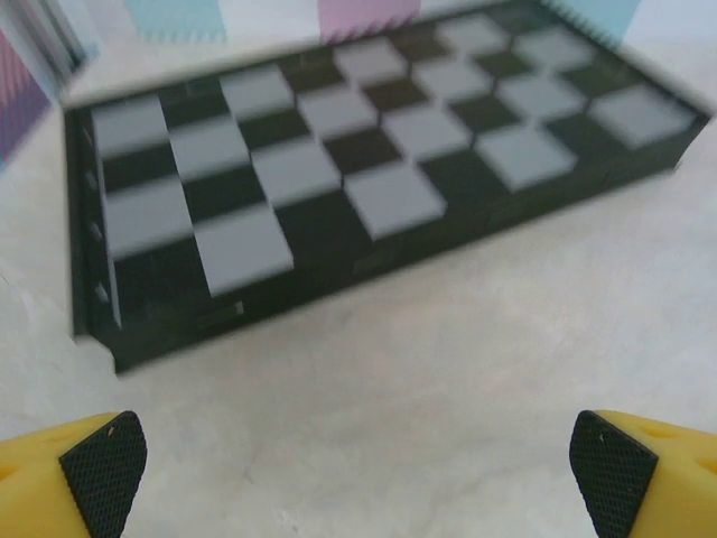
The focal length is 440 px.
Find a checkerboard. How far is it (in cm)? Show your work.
Pixel: (240, 178)
Edge pixels: (88, 228), (663, 87)
Size in the image = √((663 − 88)² + (228 − 87)²) = 592 px
Physical size ≈ 34.1 cm
Distance = focal length × physical size ÷ size in the image = 440 × 34.1 ÷ 592 = 25.3 cm
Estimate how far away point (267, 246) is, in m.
0.209
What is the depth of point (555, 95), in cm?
26.9
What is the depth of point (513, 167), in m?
0.234
